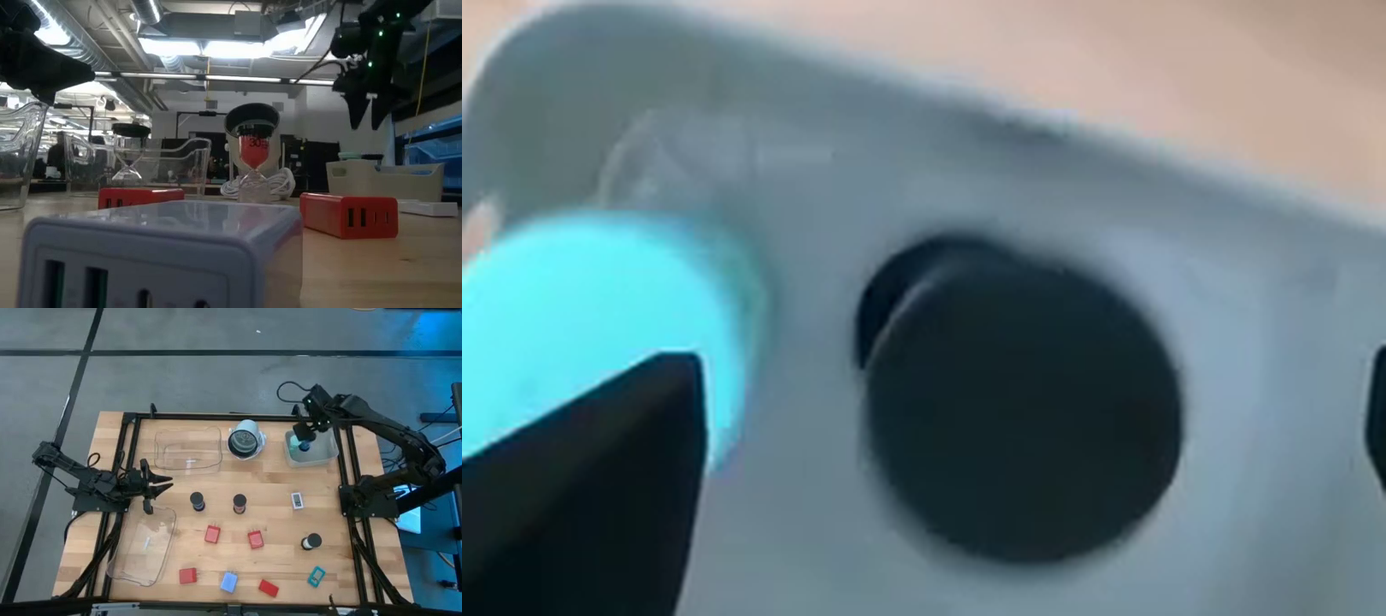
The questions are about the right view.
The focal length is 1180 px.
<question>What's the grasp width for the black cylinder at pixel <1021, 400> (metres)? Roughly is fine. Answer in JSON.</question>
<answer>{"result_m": 0.05}</answer>
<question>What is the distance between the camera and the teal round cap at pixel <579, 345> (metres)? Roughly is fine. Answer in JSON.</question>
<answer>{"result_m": 0.16}</answer>
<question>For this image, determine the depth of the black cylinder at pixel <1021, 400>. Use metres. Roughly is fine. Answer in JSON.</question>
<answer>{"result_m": 0.17}</answer>
